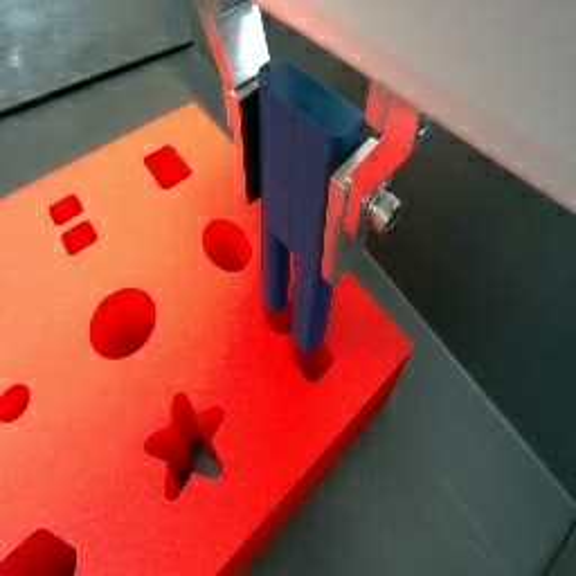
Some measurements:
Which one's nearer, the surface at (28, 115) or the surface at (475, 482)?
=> The surface at (475, 482) is closest.
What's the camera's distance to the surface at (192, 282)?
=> Its depth is about 0.205 m.
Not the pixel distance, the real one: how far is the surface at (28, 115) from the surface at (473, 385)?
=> Roughly 0.453 m.
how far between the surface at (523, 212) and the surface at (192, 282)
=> About 0.189 m.
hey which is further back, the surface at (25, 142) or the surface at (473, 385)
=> I think the surface at (25, 142).
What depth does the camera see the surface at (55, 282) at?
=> About 0.203 m.
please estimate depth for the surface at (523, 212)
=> 0.194 m or so.
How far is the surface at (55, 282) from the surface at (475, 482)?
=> Straight line: 0.262 m.
